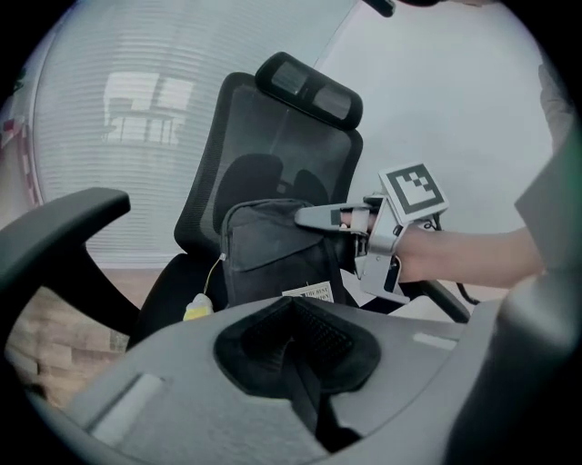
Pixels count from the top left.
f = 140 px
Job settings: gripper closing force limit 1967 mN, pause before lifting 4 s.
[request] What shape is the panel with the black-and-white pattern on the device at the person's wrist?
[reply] Square
[request] I want to know how far the black bag seen at (268, 251) is from the camera.
[reply] 18.1 cm
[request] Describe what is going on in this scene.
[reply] A dark bag rests on a black mesh office chair with a headrest, and an arm wearing or holding a gripper device reaches in from the right to the bag. A small yellow and white item hangs by a cord at the bag's left side. Behind the chair are a pale wall and a panel with horizontal lines, with wood-look flooring at the lower left.
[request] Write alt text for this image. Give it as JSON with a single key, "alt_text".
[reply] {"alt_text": "Fisheye view of a gripper device on a person's arm reaching for a dark bag on a black mesh office chair."}
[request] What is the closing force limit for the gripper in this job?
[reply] 1967 mN
[request] Which is closest to the camera between the spot at pixel (264, 279) and the spot at pixel (339, 130)?
[reply] The spot at pixel (264, 279)
